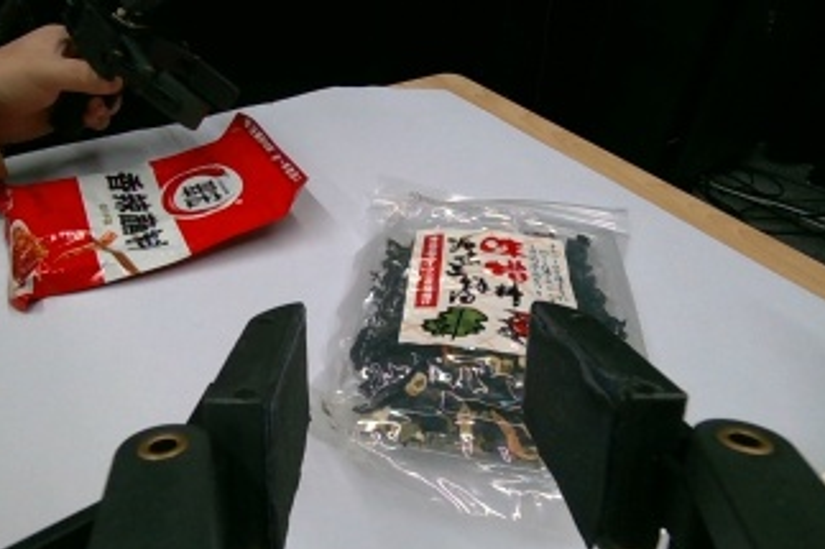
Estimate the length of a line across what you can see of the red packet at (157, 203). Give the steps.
Actual size ≈ 20.6 cm
Edge pixels: (9, 246), (294, 164)
Size in the image = √((294 − 9)² + (246 − 164)²) = 297 px
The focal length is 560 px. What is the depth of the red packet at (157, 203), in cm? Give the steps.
Depth = focal length × actual size ÷ size in the image = 560 × 20.6 ÷ 297 = 38.8 cm
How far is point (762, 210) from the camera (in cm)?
163.6
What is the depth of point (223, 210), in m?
0.407
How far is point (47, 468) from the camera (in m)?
0.269
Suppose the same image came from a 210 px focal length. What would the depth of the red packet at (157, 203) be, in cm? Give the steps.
Depth = focal length × actual size ÷ size in the image = 210 × 20.6 ÷ 297 = 14.6 cm
